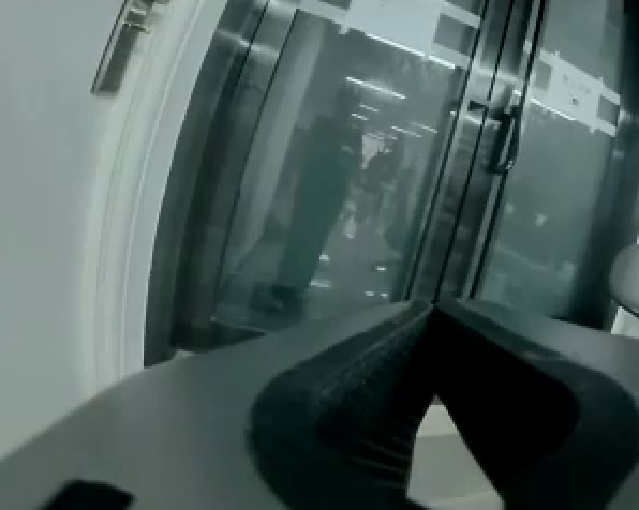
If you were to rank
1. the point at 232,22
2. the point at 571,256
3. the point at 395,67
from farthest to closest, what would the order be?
the point at 571,256, the point at 395,67, the point at 232,22

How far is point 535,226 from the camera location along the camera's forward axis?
3.707ft

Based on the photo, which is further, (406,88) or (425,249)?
(425,249)

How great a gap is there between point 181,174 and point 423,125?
782 mm

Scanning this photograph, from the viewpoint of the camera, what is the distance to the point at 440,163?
1.044 meters

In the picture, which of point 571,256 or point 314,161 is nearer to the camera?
point 314,161

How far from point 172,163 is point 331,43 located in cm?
61.5

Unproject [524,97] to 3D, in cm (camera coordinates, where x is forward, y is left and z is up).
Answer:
(90.4, -72.6, 54.4)

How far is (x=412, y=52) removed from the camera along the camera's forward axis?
91.9 centimetres

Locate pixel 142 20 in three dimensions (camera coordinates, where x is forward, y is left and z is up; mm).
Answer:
(525, 382, 410)

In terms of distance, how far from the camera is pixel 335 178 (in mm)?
1064

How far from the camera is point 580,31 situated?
852 millimetres

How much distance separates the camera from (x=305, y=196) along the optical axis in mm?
1080

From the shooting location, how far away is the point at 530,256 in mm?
1173

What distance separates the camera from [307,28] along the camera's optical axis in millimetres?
903

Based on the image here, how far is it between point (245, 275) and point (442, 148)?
0.803 meters

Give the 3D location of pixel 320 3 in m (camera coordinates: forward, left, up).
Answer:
(0.872, 0.051, 0.808)

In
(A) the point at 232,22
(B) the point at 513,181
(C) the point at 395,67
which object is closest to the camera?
(A) the point at 232,22

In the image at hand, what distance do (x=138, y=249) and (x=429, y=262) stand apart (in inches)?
36.21

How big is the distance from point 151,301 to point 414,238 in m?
0.879

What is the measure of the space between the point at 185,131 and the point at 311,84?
16.23 inches

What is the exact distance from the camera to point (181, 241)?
1.007m
